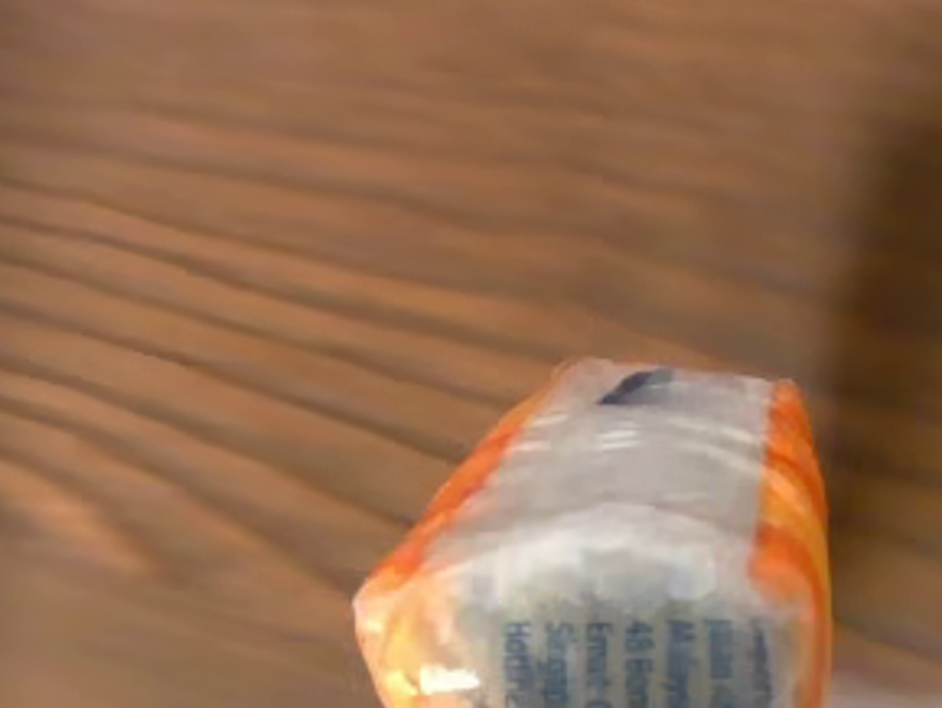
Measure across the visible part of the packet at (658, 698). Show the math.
Real size ~ 2.7 cm
Edges: (382, 698), (819, 698)
Apparent size = 819 - 382 = 437 px
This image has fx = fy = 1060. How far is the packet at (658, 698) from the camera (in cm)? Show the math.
Distance = focal length * real size / apparent size = 1060 * 2.7 / 437 = 6.5 cm
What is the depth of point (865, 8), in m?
0.164
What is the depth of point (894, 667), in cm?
16.2
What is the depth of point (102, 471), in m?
0.231
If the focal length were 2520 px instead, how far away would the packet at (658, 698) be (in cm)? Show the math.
Distance = focal length * real size / apparent size = 2520 * 2.7 / 437 = 15.6 cm
